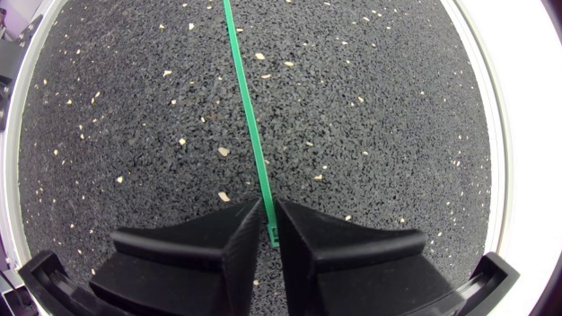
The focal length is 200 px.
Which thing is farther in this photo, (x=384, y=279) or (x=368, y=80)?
(x=368, y=80)

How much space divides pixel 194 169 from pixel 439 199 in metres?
0.198

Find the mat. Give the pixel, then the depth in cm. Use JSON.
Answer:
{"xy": [370, 115], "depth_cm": 13.2}

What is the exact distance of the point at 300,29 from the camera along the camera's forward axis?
12.8cm

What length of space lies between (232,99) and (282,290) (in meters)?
0.126

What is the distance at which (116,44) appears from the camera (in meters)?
0.104

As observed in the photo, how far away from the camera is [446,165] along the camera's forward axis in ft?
0.473

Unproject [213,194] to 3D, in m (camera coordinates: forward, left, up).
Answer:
(0.112, 0.039, -0.021)

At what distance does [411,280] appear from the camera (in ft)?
0.107

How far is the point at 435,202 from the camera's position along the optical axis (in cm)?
13.9

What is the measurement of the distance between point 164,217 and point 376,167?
0.141 metres

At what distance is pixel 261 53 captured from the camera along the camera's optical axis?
12.2cm

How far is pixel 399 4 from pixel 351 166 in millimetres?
203

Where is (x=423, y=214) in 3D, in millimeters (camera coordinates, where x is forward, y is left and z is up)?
(136, -119, -48)

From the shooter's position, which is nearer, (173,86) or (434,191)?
(173,86)

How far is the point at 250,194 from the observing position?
0.379 feet

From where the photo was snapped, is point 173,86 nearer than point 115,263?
No

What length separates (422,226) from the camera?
0.135 m
